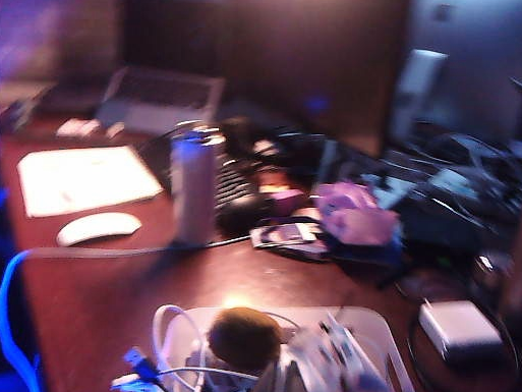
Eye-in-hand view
the kiwi lateral side: left
fingertips to the kiwi along approach axis: 9.2 in
